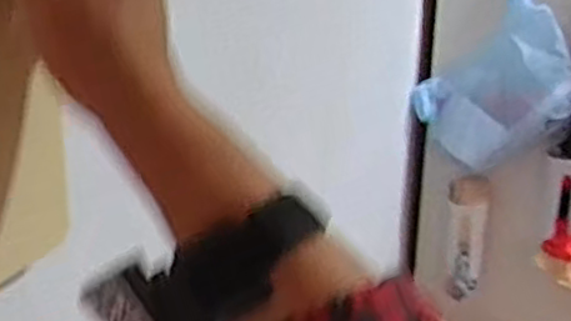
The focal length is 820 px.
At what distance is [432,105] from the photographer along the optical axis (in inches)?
74.24

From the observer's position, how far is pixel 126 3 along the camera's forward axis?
0.336 metres

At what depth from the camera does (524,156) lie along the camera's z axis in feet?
6.054

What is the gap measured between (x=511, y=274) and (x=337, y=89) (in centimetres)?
61.1

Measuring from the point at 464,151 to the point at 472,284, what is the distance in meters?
0.342

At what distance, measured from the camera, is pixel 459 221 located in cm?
196.8

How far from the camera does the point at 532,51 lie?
5.955 feet

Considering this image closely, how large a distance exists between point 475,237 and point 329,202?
0.372 meters

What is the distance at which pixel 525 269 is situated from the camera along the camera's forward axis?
192.8 cm

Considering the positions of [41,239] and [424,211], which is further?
[424,211]

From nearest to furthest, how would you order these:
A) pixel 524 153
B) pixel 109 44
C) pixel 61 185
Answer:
pixel 109 44 < pixel 61 185 < pixel 524 153

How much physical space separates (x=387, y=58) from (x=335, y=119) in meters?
0.197

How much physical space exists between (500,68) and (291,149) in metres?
0.576

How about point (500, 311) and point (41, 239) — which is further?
point (500, 311)

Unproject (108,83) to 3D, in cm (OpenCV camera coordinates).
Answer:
(-7.2, -3.1, 33.6)

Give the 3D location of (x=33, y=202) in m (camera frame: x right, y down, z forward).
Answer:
(-0.132, 0.022, 0.432)

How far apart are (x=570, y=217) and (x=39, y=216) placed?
5.333ft

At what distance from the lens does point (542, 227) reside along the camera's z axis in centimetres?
189.2

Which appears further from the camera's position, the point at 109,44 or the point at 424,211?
the point at 424,211

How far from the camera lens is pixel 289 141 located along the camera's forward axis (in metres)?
2.126

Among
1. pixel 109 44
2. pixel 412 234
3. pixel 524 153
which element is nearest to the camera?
pixel 109 44

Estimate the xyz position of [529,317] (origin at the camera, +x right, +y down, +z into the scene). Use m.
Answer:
(0.586, 0.379, 1.948)

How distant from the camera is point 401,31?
6.376 feet
